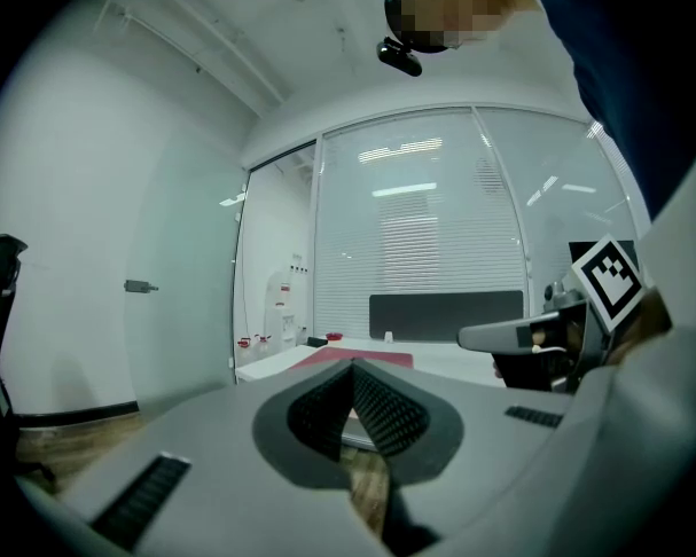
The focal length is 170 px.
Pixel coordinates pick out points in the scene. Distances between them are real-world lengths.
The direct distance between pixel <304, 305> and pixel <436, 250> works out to 250 cm.
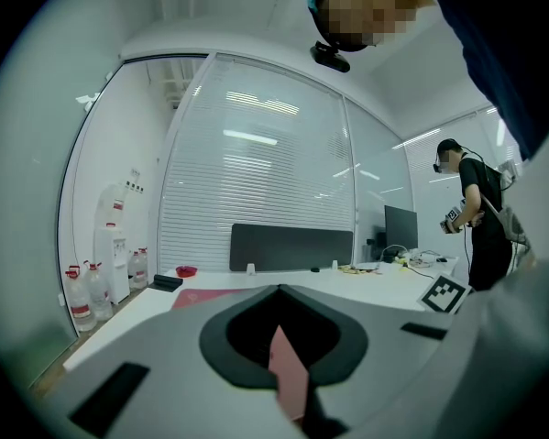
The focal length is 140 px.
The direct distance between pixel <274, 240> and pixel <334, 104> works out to 134 cm.
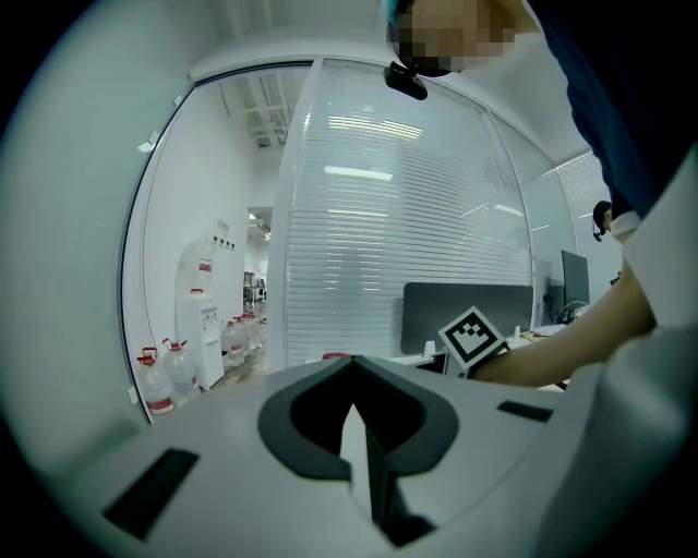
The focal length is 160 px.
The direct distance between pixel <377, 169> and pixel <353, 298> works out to 48 cm.
